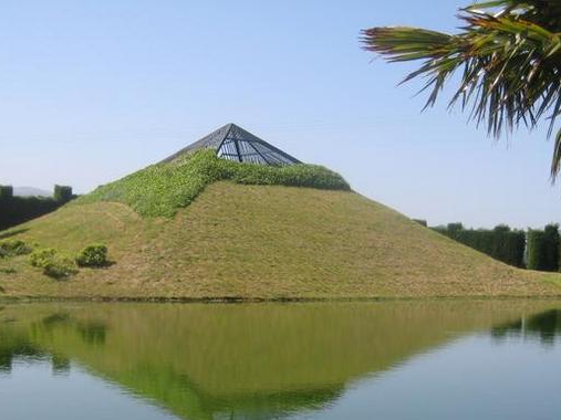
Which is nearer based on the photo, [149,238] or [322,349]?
[322,349]

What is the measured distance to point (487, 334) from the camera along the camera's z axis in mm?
17085

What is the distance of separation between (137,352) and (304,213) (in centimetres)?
1901

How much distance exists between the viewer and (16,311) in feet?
61.1

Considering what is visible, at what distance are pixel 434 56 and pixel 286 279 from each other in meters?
20.1

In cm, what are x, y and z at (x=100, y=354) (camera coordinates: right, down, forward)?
(-304, 244, 1301)

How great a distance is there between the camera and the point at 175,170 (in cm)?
3435

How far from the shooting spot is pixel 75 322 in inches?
667

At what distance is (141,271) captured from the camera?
24.0 metres

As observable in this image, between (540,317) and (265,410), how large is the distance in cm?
1372

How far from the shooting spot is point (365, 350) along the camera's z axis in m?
14.3

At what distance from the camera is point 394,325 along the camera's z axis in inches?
716

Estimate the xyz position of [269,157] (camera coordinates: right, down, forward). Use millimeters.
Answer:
(-547, -2572, 38078)

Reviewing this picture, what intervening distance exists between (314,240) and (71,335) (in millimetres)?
15255

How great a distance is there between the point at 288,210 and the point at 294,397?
71.9 ft

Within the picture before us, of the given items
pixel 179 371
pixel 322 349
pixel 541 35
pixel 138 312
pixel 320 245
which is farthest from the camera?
pixel 320 245

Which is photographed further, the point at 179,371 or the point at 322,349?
the point at 322,349

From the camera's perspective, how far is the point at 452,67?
504cm

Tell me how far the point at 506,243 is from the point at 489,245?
3.29 feet

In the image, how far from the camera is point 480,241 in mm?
36785

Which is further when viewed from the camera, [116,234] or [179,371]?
[116,234]

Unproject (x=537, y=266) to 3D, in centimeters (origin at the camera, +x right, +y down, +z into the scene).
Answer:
(1110, 247, 3424)

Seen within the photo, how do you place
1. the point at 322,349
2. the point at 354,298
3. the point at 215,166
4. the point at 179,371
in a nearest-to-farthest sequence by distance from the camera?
1. the point at 179,371
2. the point at 322,349
3. the point at 354,298
4. the point at 215,166
